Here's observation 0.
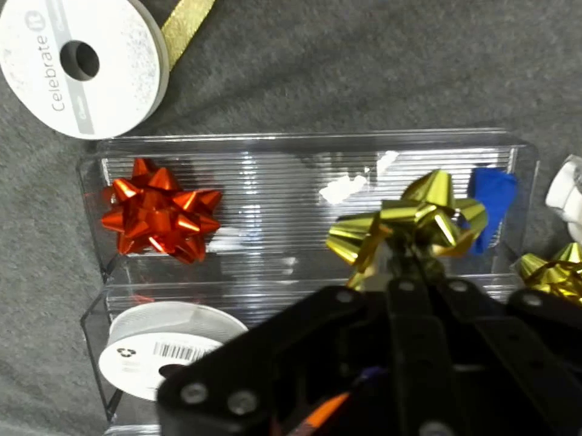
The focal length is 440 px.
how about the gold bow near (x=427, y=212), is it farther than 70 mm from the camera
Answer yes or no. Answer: yes
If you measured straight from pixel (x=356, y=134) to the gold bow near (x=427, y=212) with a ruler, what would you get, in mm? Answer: 122 mm
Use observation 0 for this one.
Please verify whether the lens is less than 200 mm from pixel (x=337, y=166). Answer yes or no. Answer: no
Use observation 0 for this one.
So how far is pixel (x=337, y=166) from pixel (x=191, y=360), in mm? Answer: 140 mm
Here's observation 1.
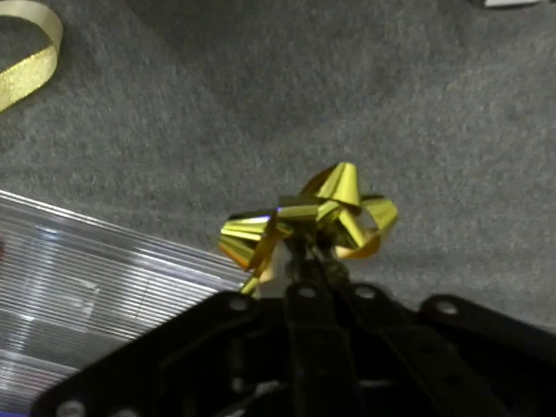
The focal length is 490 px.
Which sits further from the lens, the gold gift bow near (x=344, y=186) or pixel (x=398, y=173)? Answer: pixel (x=398, y=173)
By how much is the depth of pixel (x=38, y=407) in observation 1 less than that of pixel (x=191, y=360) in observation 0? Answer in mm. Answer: 172 mm
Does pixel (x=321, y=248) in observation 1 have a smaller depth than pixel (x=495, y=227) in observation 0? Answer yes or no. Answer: yes
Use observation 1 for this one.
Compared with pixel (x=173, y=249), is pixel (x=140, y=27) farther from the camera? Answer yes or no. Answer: no
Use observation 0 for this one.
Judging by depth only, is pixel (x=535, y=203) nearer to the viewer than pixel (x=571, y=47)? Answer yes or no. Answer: no
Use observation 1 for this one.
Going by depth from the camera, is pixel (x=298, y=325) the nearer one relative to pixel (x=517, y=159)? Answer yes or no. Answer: yes
